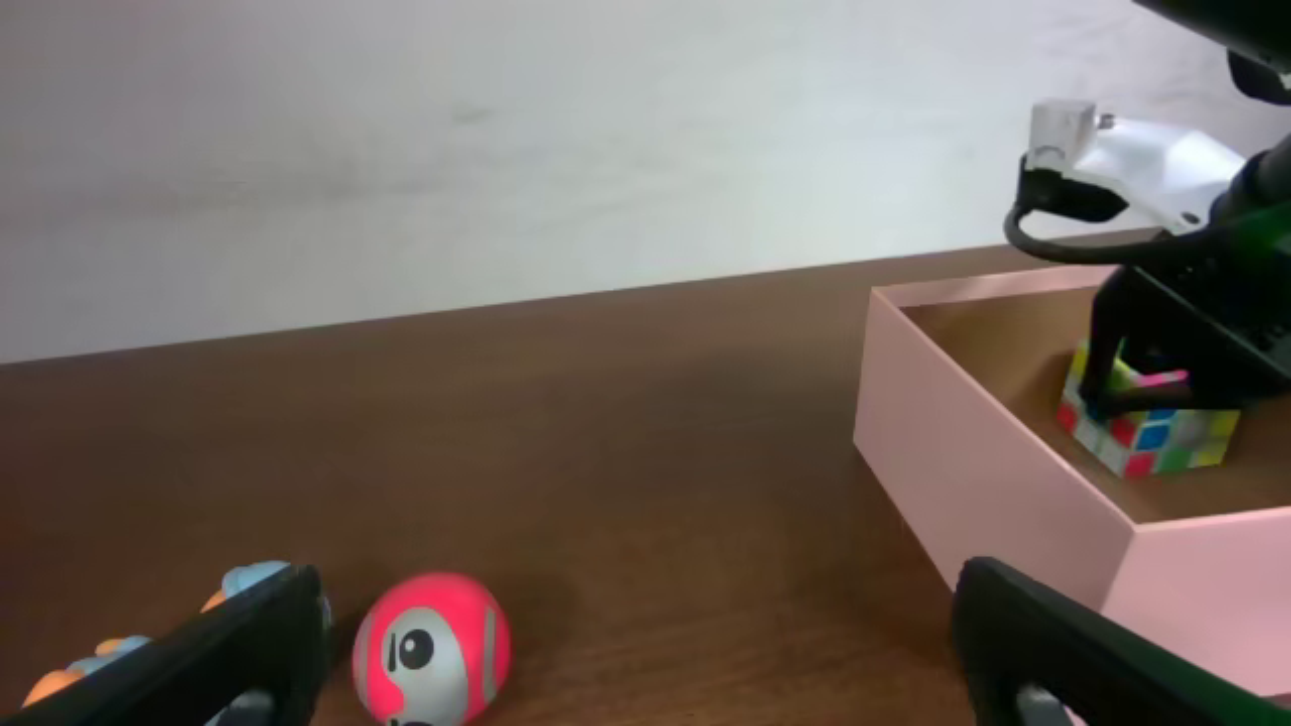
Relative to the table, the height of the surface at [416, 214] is 9.3 cm.
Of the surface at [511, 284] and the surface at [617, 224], the surface at [511, 284] is lower.
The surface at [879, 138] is 11.4 cm above the table.
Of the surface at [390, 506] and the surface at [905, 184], the surface at [390, 506] is lower.
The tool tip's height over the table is 17.0 cm.
